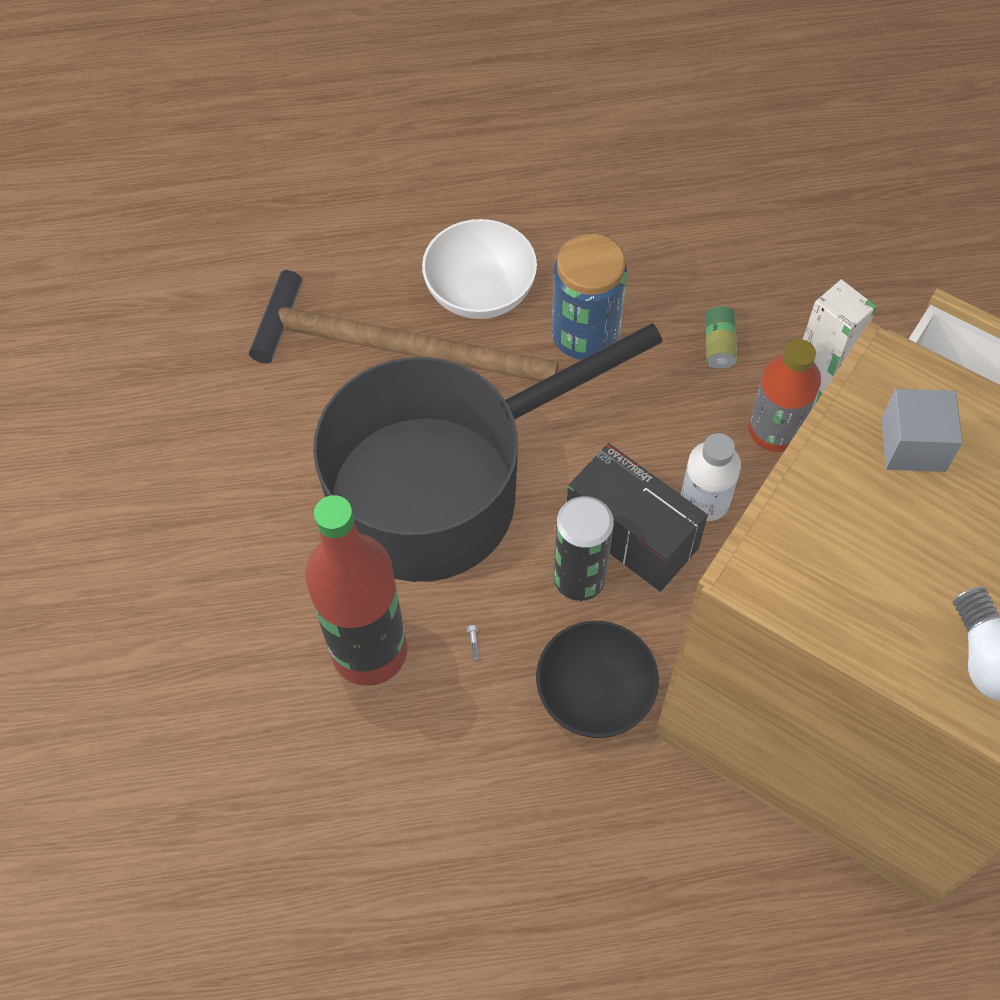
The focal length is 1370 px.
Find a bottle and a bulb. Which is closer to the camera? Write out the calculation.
Bottle: pixel (712, 475), depth ≈ 134.4 cm
Bulb: pixel (981, 639), depth ≈ 94.0 cm
Comparison: 94.0 < 134.4
Closer: bulb
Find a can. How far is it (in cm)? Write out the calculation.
Location: (582, 548)
Edge pixels: (555, 545), (609, 552)
Apparent size = √((609 − 555)² + (552 − 545)²) = 54 px
Actual size ≈ 5.1 cm
Depth = focal length × actual size ÷ apparent size = 1370 × 5.1 ÷ 54 = 129.4 cm
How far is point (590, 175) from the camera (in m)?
1.633
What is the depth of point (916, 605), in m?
0.993
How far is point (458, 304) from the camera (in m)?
1.542
